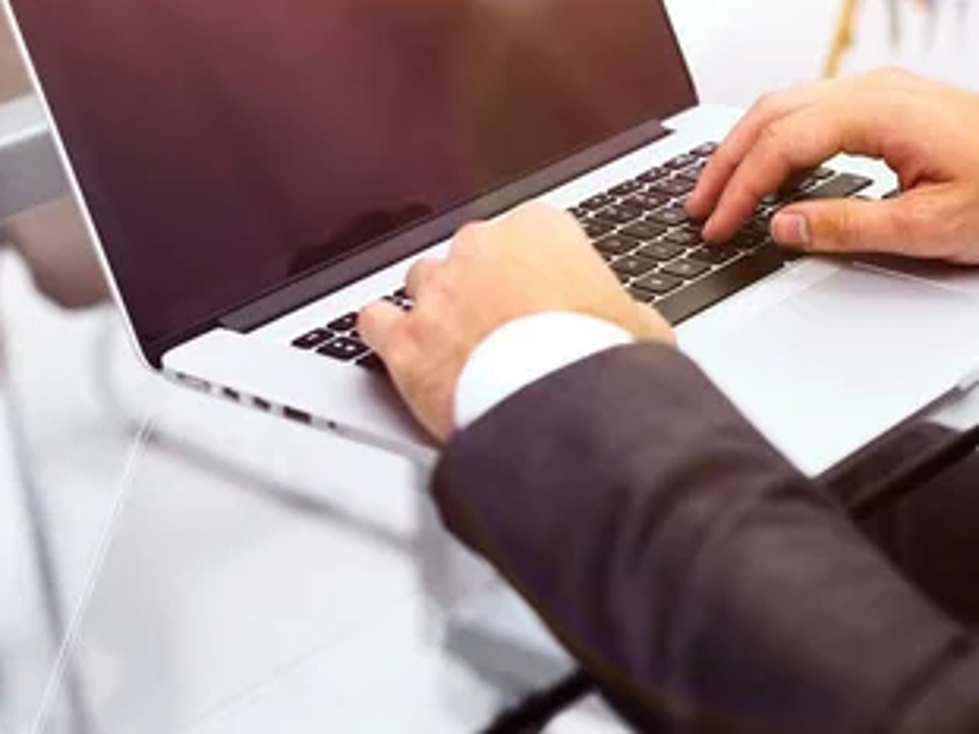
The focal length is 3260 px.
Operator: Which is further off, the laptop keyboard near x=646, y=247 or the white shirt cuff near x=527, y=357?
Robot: the laptop keyboard
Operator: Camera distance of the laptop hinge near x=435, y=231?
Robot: 1284 mm
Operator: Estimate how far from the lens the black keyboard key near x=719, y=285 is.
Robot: 1226 mm
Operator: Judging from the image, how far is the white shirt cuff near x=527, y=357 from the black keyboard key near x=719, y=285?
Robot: 156 mm
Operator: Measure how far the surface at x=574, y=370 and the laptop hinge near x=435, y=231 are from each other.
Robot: 240 mm
